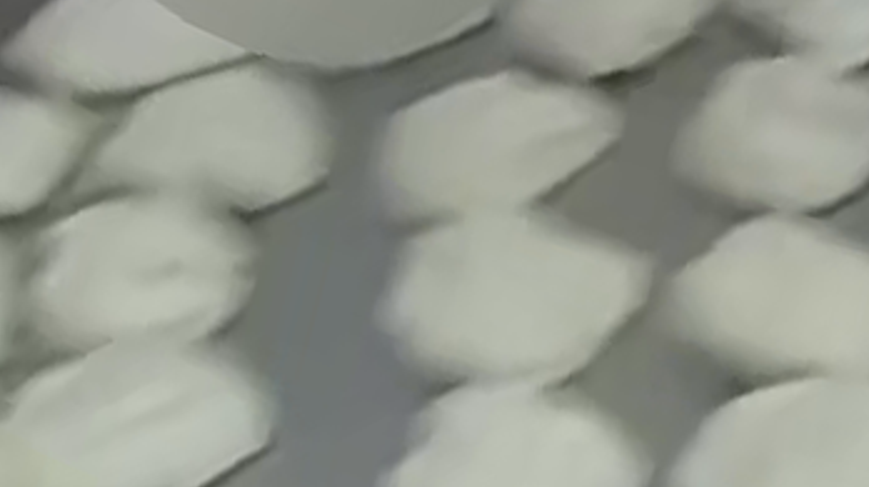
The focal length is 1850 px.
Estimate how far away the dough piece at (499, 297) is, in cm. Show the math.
Edge pixels: (382, 299), (648, 294)
Real size ≈ 13.3 cm
Size in the image = √((648 - 382)² + (299 - 294)²) = 266 px
Distance from the camera = focal length × real size / size in the image = 1850 × 13.3 / 266 = 92.5 cm
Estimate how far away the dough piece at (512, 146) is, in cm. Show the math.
Edge pixels: (378, 180), (620, 118)
Real size ≈ 14.2 cm
Size in the image = √((620 - 378)² + (180 - 118)²) = 250 px
Distance from the camera = focal length × real size / size in the image = 1850 × 14.2 / 250 = 105.1 cm
